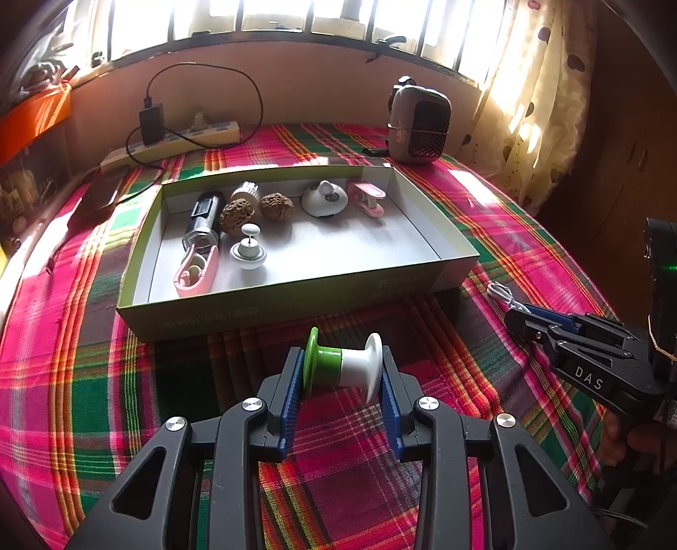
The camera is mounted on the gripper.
Estimate how far point (397, 354) lies from point (508, 282) in the physical scene.
a: 15.5 cm
b: 64.1 cm
c: 7.6 cm
d: 31.5 cm
=> a
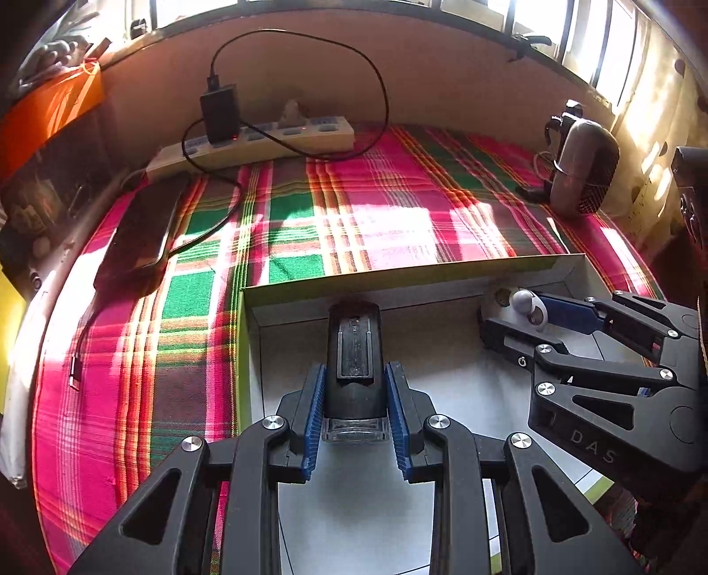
Estimate how far point (133, 239) lies from point (230, 254) in the physical scene.
a: 15.5 cm
b: 23.8 cm
c: 10.1 cm
d: 6.6 cm
=> c
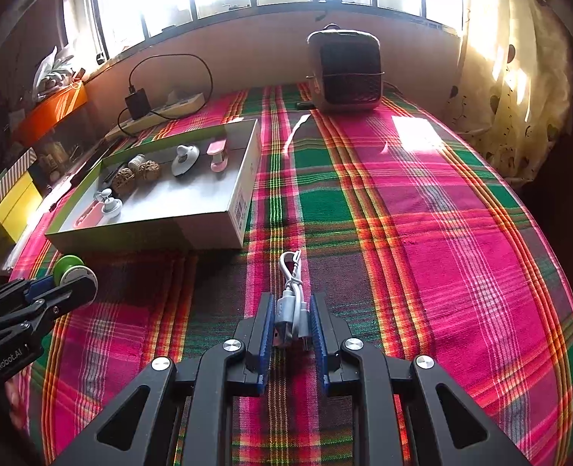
Estimate how far point (142, 246) lies from point (318, 215) in the physical scene.
a: 14.1 cm
b: 6.6 cm
=> a
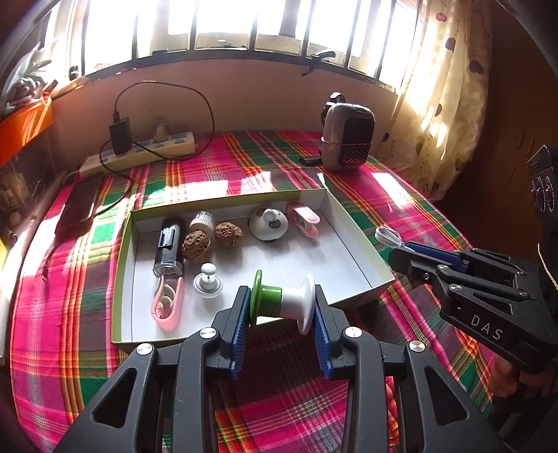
Estimate how far point (163, 300) lies from point (149, 133) in the physical scene.
a: 64.4 cm
b: 44.4 cm
=> b
